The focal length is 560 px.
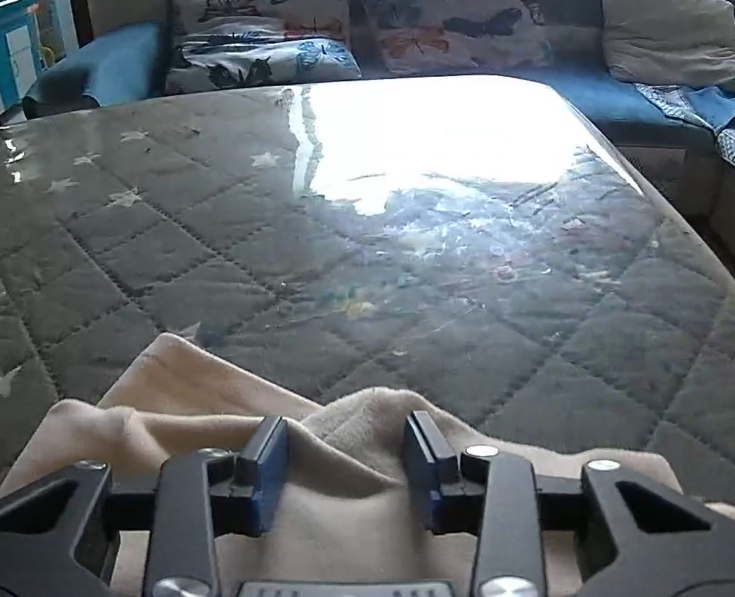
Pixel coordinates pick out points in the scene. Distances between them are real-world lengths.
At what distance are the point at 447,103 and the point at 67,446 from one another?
1.316ft

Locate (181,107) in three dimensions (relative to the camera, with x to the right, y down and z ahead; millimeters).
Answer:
(-172, -178, 480)

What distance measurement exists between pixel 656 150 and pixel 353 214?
1369 mm

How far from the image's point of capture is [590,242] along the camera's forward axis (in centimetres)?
28.2

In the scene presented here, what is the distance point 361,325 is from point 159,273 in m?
0.111

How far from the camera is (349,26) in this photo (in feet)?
5.642

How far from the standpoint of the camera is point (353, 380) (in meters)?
0.211

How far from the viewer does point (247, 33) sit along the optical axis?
160.7 centimetres

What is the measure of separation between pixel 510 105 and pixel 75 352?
386 millimetres

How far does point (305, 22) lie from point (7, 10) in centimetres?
212.9

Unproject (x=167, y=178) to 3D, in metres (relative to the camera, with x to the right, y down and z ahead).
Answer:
(-0.136, -0.082, 0.359)

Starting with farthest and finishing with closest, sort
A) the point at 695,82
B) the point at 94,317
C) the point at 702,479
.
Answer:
the point at 695,82 > the point at 94,317 > the point at 702,479

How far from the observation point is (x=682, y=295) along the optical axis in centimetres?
24.3

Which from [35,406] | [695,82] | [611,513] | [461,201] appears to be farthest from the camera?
[695,82]

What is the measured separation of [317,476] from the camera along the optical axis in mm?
155

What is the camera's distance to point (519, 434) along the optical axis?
187 mm

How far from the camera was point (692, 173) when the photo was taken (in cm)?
138.1

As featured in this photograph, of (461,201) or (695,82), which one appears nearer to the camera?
(461,201)

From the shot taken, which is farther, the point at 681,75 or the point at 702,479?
the point at 681,75

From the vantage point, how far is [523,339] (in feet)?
0.737

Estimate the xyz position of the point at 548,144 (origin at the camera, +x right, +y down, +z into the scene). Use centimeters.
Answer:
(13.3, -11.2, 38.3)

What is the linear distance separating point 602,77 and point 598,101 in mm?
258

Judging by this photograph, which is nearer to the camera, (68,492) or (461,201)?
(68,492)
